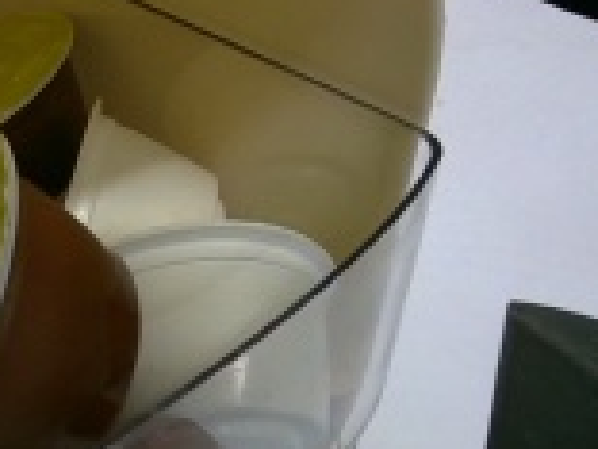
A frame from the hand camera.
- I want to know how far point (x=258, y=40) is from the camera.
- Maybe 0.150 m.
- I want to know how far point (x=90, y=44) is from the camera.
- Maybe 0.171 m.
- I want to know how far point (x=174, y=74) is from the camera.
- Maybe 0.162 m.
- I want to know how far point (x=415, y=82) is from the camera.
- Maybe 0.135 m.
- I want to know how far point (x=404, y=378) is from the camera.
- Maybe 0.314 m.
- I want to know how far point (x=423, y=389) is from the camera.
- Maybe 0.310 m.
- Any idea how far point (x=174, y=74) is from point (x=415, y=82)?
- It comes to 0.050 m.
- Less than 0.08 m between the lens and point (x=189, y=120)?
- No.
